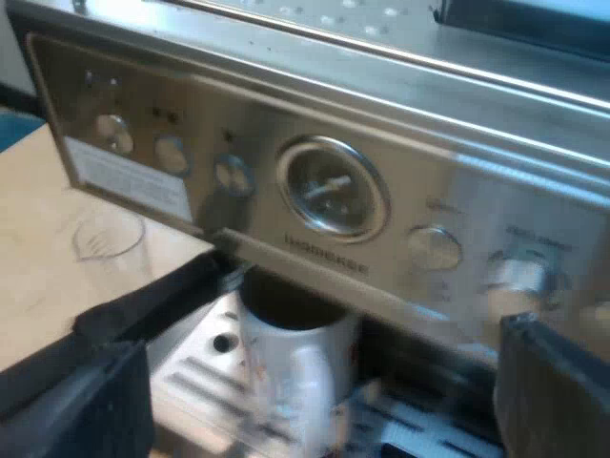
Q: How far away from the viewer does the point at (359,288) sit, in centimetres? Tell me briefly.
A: Looking through the camera, the point at (359,288) is about 24.5 centimetres away.
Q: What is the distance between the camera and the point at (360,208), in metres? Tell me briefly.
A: The point at (360,208) lies at roughly 0.218 metres from the camera.
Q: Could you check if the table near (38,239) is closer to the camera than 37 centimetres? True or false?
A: False.
